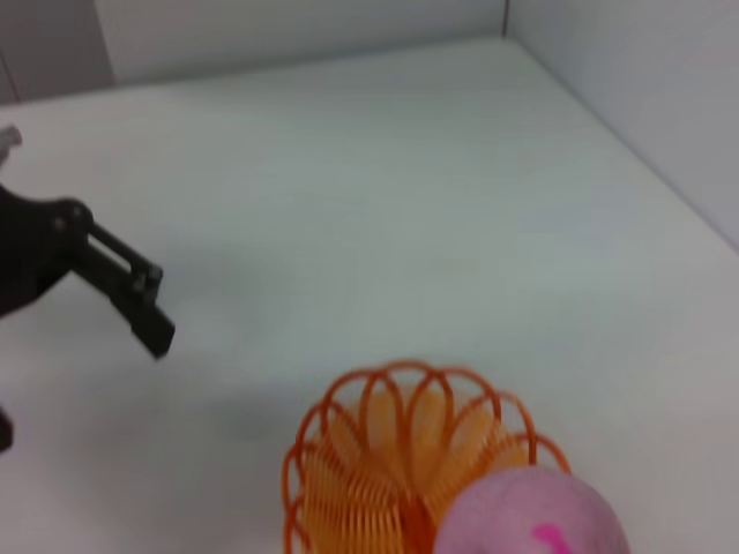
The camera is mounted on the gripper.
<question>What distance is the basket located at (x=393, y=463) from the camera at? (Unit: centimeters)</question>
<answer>about 34.6 cm</answer>
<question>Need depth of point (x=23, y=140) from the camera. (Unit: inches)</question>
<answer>about 23.4 in</answer>
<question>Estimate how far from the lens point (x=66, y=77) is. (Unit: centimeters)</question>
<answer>about 102.8 cm</answer>
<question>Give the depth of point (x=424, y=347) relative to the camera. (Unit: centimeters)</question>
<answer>about 42.0 cm</answer>
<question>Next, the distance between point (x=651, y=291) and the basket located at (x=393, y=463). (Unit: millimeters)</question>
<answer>about 220 mm</answer>
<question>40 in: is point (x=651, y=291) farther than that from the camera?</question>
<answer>no</answer>
